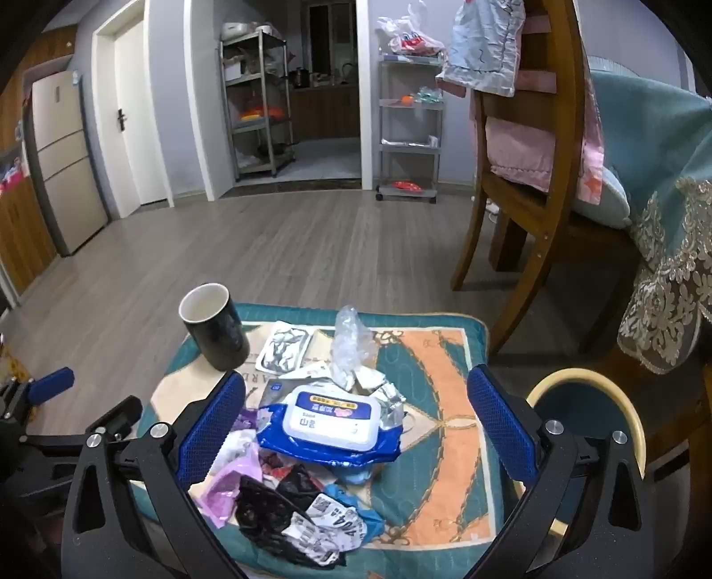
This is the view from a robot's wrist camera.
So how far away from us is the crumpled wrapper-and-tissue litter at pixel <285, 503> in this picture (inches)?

7.4 inches.

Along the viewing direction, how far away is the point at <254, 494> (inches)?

7.7 inches.

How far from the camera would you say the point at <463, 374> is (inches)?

14.4 inches.

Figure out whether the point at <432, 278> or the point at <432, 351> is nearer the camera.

The point at <432, 351>.

